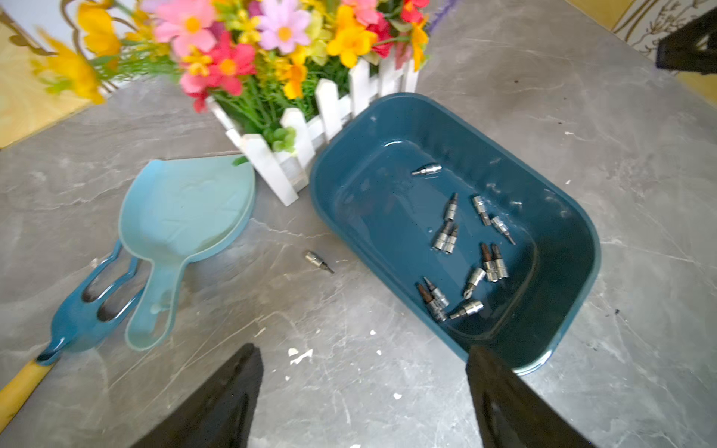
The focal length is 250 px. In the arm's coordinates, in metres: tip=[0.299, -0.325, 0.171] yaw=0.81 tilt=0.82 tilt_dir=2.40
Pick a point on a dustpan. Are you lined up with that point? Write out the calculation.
Dustpan: at (188, 206)
Where the gripper would land if lowered vertically: (363, 332)
Gap right in the picture ≈ -0.210 m
Gap up in the picture ≈ 0.132 m
Picture right, in the arm's axes = (cos(yaw), sin(yaw)) = (cos(0.81), sin(0.81)) = (0.689, 0.724)
Picture up, in the arm's axes = (-sin(yaw), cos(yaw)) = (-0.724, 0.689)
Move = gap right × picture right + gap up × picture up = -0.210 × (0.689, 0.724) + 0.132 × (-0.724, 0.689) = (-0.240, -0.061) m
Target = tip + move = (0.299, -0.325) + (-0.240, -0.061) = (0.059, -0.386) m
Length of the move = √((-0.240)² + (-0.061)²) = 0.248 m
Lined up (within 0.02 m)? 0.248 ≥ 0.02, so no
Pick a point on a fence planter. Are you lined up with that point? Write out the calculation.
Fence planter: at (282, 168)
Where the gripper would land if lowered vertically: (363, 332)
Gap right in the picture ≈ -0.079 m
Gap up in the picture ≈ 0.143 m
Picture right, in the arm's axes = (cos(yaw), sin(yaw)) = (cos(0.81), sin(0.81)) = (0.689, 0.724)
Picture up, in the arm's axes = (-sin(yaw), cos(yaw)) = (-0.724, 0.689)
Move = gap right × picture right + gap up × picture up = -0.079 × (0.689, 0.724) + 0.143 × (-0.724, 0.689) = (-0.158, 0.041) m
Target = tip + move = (0.299, -0.325) + (-0.158, 0.041) = (0.141, -0.284) m
Length of the move = √((-0.158)² + 0.041²) = 0.163 m
Lined up (within 0.02 m)? 0.163 ≥ 0.02, so no
